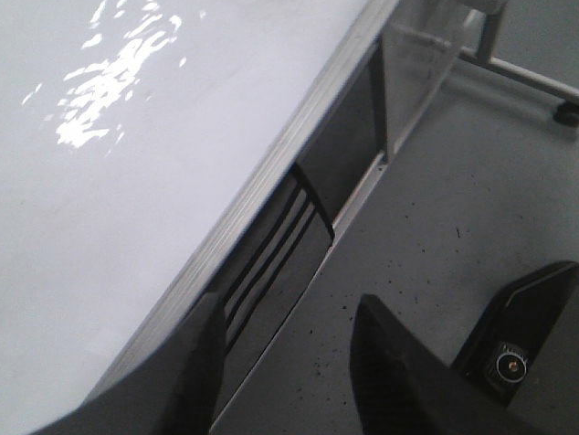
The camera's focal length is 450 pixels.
the spot at (x=14, y=341) depth (from camera) (millimeters):
244
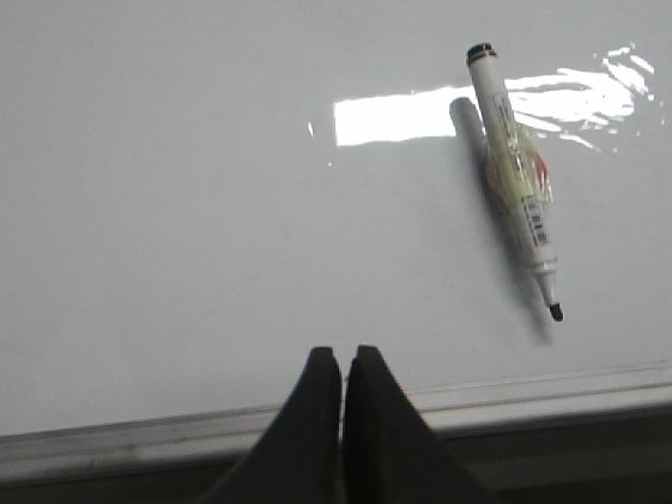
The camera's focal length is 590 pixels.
the spot at (x=145, y=83) depth (from camera) (millimeters):
323
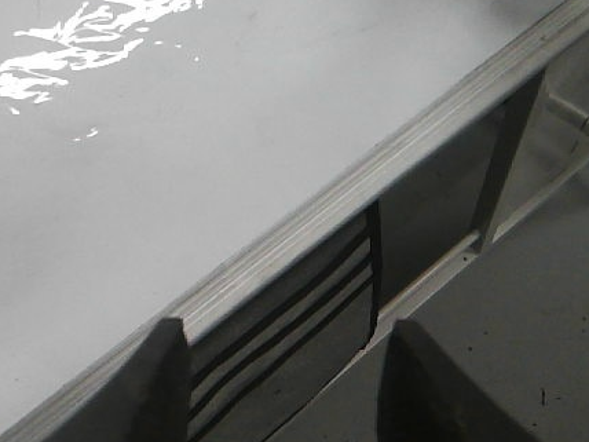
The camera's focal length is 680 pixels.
the spot at (x=209, y=157) depth (from camera) (millimeters):
267
